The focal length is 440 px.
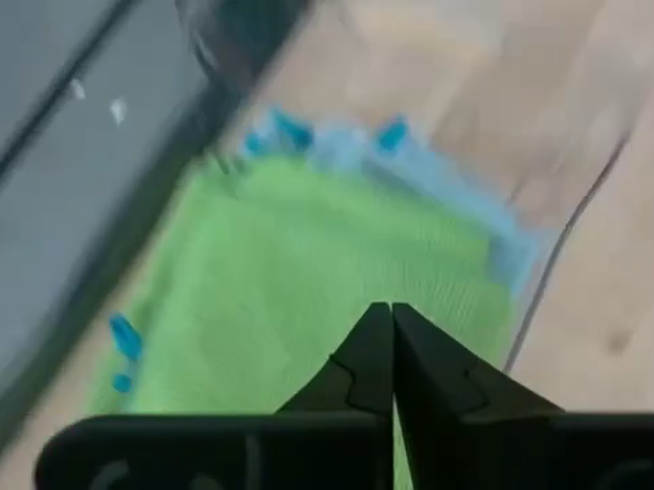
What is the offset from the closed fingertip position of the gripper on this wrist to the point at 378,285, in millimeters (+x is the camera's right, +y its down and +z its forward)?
(10, 0, 116)

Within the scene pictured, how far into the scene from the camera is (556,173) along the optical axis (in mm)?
235

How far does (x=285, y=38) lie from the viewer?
285 mm

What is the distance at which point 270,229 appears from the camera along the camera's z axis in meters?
0.243

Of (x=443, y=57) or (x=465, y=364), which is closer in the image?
(x=465, y=364)

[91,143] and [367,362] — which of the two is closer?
[367,362]

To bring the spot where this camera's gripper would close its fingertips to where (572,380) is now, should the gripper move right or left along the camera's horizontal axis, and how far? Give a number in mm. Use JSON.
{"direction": "right", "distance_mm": 106}

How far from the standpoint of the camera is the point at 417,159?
0.226 m

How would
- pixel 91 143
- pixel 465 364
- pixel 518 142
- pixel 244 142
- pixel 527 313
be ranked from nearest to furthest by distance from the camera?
1. pixel 465 364
2. pixel 527 313
3. pixel 518 142
4. pixel 244 142
5. pixel 91 143

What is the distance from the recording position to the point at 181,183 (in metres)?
0.273

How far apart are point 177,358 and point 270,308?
0.193 ft

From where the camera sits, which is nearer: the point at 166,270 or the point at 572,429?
the point at 572,429

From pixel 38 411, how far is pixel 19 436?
0.057ft

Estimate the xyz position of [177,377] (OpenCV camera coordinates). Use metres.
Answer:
(-0.080, 0.072, 0.242)

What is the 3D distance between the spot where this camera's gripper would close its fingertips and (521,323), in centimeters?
14.2

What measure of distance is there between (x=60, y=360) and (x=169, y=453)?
27.7 centimetres

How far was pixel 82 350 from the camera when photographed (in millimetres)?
267

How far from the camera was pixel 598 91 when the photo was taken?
0.240 m

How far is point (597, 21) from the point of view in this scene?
249 millimetres

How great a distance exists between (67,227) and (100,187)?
0.107 ft

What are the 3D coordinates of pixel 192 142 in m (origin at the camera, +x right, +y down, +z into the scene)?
(-0.083, -0.064, 0.280)

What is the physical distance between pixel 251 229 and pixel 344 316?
0.070 metres

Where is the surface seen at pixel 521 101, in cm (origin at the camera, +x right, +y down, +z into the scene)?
(11.2, -8.3, 24.8)

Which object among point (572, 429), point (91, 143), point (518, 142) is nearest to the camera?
point (572, 429)

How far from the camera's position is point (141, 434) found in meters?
0.036

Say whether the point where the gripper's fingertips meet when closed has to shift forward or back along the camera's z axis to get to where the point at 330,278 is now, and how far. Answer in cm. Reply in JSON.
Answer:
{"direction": "forward", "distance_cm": 12.2}

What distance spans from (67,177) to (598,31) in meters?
0.340
